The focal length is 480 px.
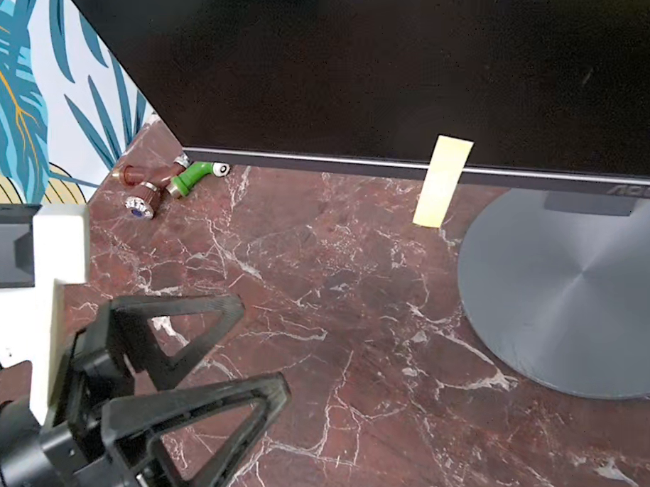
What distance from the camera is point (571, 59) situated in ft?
0.733

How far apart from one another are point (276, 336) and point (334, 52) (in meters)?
0.298

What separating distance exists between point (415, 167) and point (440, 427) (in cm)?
21.3

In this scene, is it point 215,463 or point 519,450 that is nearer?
point 215,463

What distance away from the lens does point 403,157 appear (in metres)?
0.316

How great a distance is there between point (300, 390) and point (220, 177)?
0.287 m

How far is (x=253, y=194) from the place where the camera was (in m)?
0.585

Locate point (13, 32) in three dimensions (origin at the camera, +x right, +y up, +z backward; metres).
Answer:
(-0.391, 0.247, -0.562)

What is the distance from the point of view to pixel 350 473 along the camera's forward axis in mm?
407

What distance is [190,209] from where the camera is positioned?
59.8cm

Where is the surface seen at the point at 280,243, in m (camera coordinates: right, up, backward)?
(-0.054, 0.000, -0.541)

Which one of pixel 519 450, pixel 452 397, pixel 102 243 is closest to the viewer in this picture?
pixel 519 450

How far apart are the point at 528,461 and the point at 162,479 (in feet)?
0.987

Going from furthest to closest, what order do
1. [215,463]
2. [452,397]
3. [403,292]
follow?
1. [403,292]
2. [452,397]
3. [215,463]

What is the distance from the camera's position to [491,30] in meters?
0.221

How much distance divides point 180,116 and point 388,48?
0.172 meters

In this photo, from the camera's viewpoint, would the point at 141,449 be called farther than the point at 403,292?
No

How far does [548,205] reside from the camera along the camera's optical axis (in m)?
0.464

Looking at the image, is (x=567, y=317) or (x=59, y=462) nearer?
(x=59, y=462)

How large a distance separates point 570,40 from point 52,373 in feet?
0.878

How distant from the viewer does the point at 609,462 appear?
1.233ft

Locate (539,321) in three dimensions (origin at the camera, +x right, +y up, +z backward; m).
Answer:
(0.177, -0.061, -0.426)

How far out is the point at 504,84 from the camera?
0.804 feet
